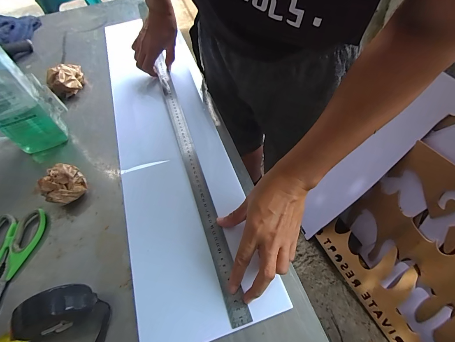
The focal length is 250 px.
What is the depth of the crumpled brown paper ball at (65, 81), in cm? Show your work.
Edges: (46, 80), (84, 81)
Physical span: about 9.4 cm
Span in the image = sqrt((84 - 46)^2 + (81 - 80)^2) = 38 px
Depth = focal length * physical span / span in the image = 250 * 9.4 / 38 = 61.8 cm
